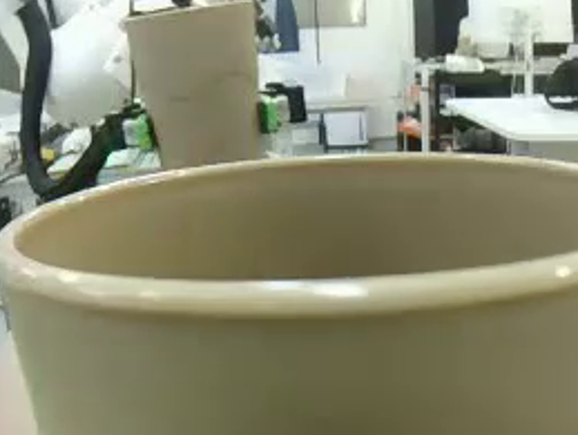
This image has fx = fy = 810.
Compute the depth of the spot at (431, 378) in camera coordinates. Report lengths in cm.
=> 6 cm.
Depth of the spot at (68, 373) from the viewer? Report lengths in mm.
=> 68 mm.
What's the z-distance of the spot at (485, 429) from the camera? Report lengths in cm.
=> 6 cm.
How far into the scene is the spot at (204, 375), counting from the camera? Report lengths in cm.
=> 6 cm.
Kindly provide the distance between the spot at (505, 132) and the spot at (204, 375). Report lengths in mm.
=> 1788 mm.
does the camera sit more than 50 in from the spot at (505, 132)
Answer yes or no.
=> Yes.
